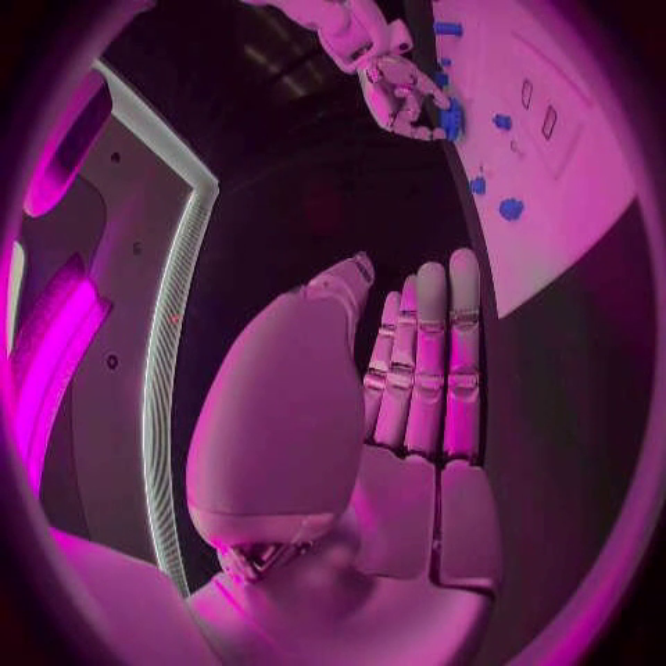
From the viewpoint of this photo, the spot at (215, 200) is 1.39 m away.
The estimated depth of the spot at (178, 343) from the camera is 1.16 m.
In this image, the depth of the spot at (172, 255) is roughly 1.09 m.
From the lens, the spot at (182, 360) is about 1.13 m away.
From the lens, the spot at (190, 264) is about 1.24 m away.
